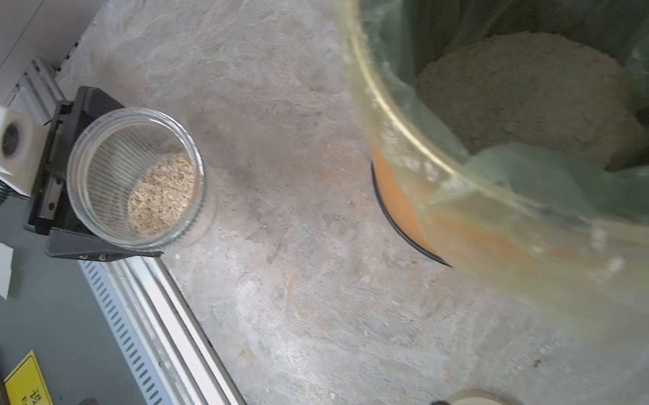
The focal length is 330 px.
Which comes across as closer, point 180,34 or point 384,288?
point 384,288

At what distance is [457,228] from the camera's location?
0.143m

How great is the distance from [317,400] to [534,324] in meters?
0.241

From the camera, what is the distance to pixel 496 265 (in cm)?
15.3

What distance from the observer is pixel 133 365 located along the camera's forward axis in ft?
1.428

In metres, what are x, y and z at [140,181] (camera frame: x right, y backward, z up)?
(-0.146, -0.238, 0.015)

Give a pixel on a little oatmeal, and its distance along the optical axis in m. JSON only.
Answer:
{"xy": [161, 195], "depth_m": 0.242}

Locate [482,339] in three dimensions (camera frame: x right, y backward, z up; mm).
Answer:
(159, -365, -134)

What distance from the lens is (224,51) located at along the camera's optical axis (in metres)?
0.502

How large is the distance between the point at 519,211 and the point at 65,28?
0.837 meters

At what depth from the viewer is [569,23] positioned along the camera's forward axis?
0.338m

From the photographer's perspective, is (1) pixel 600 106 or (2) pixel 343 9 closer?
(2) pixel 343 9

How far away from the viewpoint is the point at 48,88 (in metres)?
0.578

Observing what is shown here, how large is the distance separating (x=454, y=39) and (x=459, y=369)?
0.309 meters

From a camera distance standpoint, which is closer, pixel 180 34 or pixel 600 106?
pixel 600 106

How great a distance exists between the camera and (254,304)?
420 millimetres

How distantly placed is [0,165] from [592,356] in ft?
1.655

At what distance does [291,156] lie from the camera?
0.447 metres
